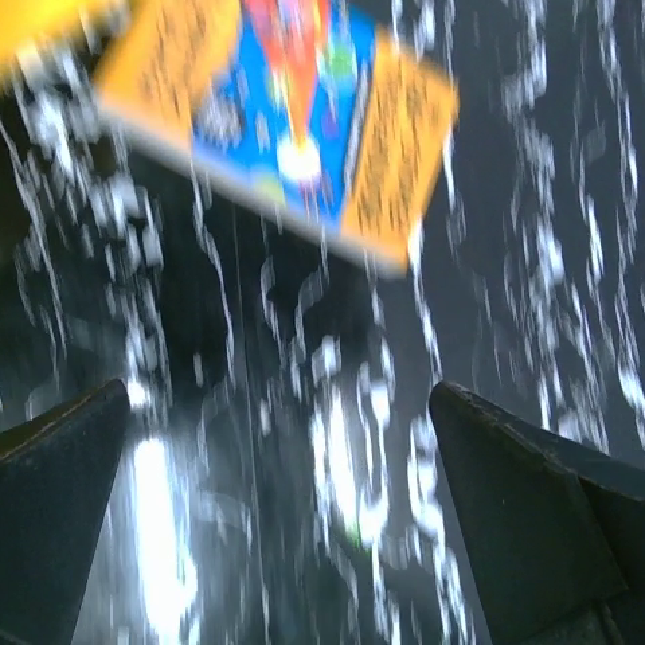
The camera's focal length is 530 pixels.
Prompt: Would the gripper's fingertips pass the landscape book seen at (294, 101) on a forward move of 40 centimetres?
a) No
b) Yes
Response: b

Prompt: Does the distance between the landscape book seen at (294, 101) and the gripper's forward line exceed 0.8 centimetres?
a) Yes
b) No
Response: a

